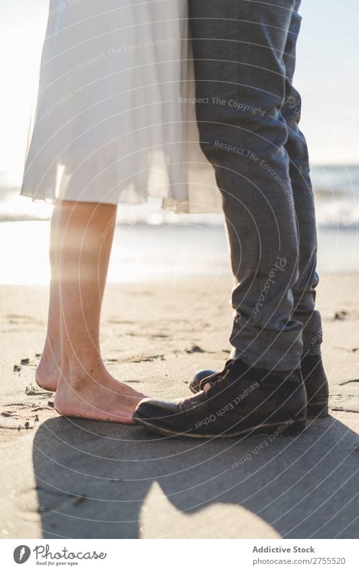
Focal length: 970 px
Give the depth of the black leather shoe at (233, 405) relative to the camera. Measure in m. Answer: 1.62
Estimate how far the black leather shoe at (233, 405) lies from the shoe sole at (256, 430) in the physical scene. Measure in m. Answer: 0.06
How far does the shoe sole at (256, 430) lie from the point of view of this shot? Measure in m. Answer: 1.62
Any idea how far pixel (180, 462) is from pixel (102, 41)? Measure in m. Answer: 0.71
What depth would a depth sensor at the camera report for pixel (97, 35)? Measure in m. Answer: 1.62
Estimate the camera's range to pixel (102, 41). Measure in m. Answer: 1.63
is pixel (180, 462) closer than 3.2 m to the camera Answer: yes
